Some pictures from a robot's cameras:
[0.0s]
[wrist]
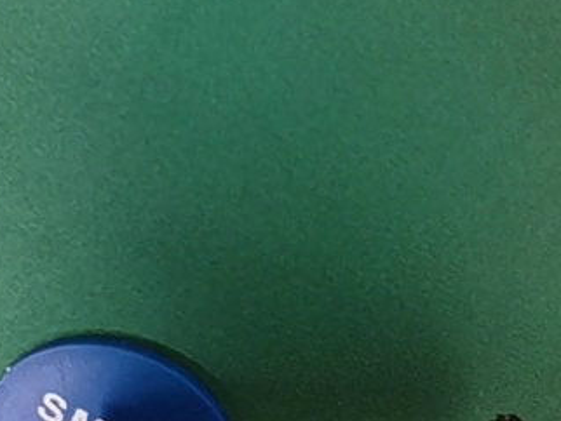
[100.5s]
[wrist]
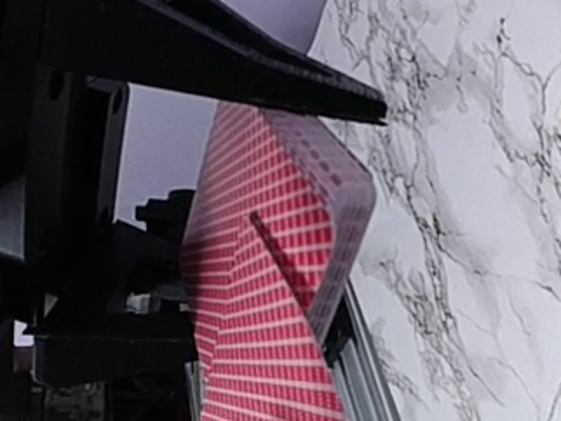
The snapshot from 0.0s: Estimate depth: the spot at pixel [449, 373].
Roughly 10.4 cm.
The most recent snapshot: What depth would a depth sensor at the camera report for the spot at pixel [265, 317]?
I'd say 11.0 cm.
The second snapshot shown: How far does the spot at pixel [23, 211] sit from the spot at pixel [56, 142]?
Around 1.9 cm, point to point.
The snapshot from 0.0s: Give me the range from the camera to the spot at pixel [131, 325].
I'd say 10.0 cm.
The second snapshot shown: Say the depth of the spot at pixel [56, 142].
13.5 cm or so.
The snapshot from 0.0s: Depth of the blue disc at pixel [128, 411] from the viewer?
Roughly 9.9 cm.
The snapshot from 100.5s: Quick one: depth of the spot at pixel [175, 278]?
18.1 cm.
